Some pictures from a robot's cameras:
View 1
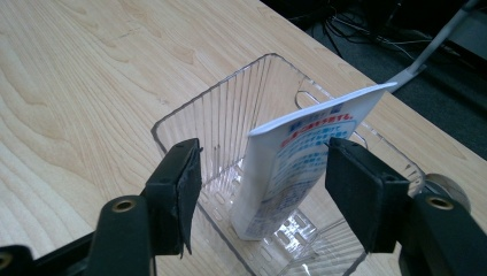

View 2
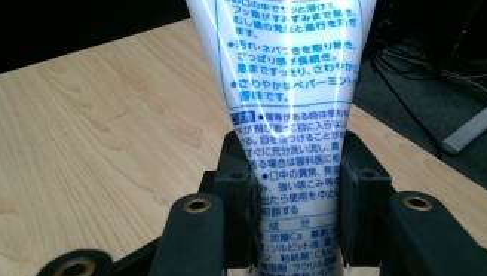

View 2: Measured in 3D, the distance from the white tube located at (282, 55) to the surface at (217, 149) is 25.0 centimeters.
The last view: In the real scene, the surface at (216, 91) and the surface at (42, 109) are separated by 19.1 centimeters, point to point.
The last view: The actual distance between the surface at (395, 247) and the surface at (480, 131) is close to 148.8 centimeters.
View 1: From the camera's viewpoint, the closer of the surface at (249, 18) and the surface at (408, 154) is the surface at (408, 154).
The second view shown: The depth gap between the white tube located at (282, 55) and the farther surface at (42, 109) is 27.9 centimeters.
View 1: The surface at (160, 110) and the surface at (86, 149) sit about 7.8 centimeters from each other.
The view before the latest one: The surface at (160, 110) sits 26.5 centimeters from the camera.
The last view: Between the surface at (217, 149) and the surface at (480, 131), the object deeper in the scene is the surface at (480, 131).
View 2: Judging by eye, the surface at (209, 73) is 41.9 centimeters from the camera.
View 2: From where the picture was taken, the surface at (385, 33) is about 171.8 centimeters away.
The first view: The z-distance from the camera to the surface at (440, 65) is 150.2 centimeters.
